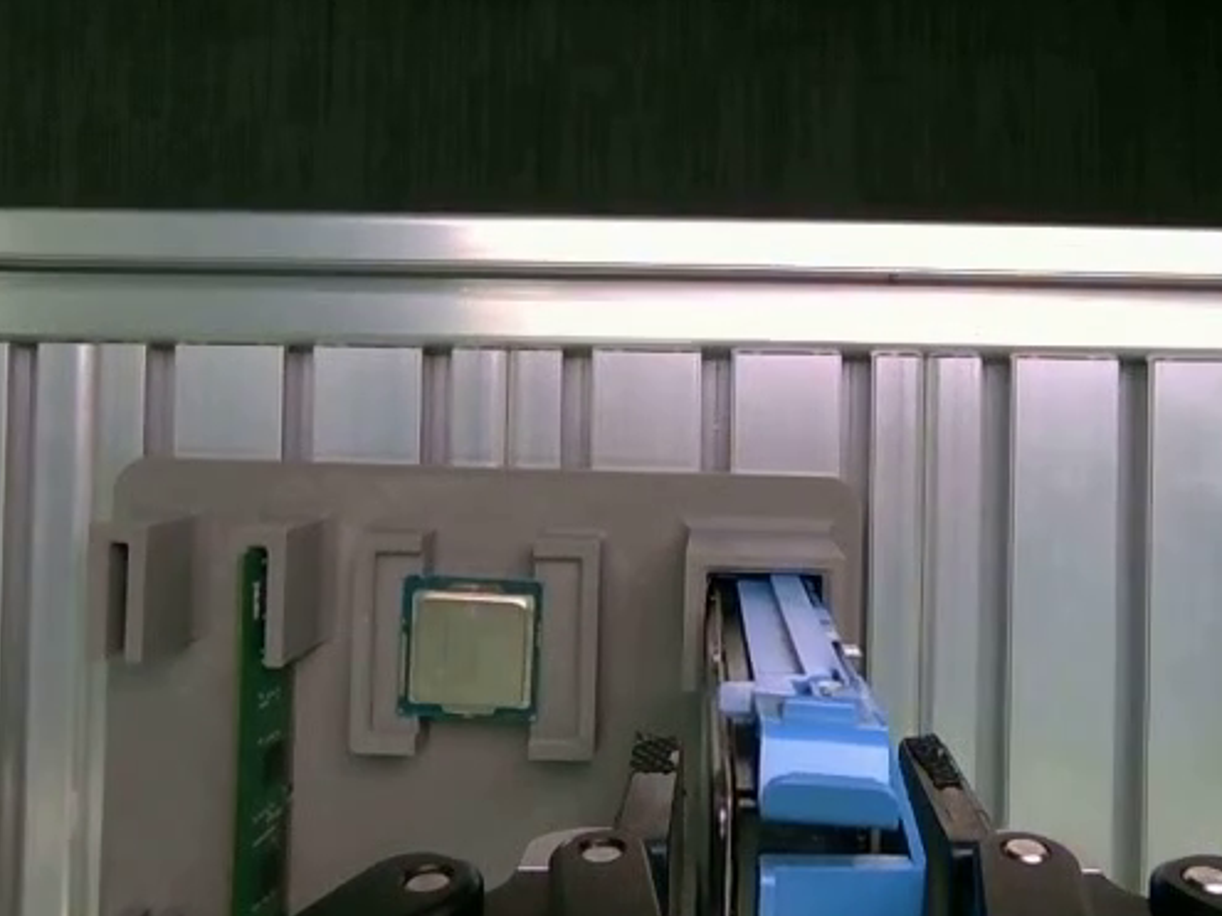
<question>Determine the physical width of the processor chip. No need to be exact. Say it as you would aloud.</question>
<answer>Thirty-five millimetres</answer>
